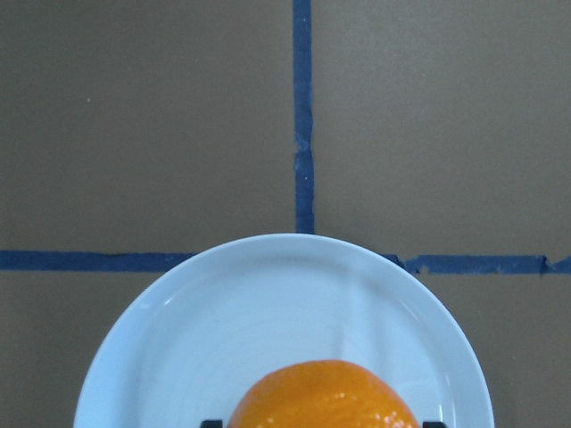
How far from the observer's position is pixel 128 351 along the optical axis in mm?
193

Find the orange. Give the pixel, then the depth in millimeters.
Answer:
(325, 398), 151 millimeters

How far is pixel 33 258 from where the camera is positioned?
207mm

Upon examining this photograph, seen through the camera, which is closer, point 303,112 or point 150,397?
point 150,397

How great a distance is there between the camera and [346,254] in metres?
0.199

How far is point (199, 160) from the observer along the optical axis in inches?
8.44

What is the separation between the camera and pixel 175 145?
0.215 meters

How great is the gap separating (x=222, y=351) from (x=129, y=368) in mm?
43

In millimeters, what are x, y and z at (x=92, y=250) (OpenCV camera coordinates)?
(-98, 19, 209)

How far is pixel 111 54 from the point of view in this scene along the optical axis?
0.218 m

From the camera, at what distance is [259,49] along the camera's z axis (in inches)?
8.68

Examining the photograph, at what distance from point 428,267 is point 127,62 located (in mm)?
191

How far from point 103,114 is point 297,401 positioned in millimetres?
169

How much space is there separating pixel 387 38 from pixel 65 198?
19.0 centimetres

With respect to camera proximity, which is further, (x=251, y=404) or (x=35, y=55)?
(x=35, y=55)

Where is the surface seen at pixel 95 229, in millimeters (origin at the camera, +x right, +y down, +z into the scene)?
(-97, 9, 210)

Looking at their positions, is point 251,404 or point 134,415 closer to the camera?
point 251,404

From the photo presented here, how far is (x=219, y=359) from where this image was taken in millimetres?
202

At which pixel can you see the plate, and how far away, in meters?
[223, 313], 0.203 meters
